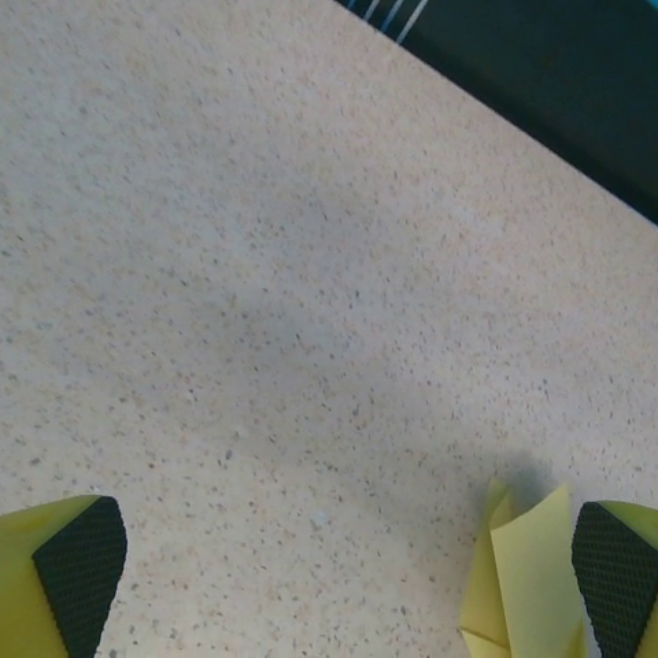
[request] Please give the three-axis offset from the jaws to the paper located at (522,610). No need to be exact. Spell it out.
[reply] right by eleven centimetres, down by twenty-three centimetres, forward by fifteen centimetres
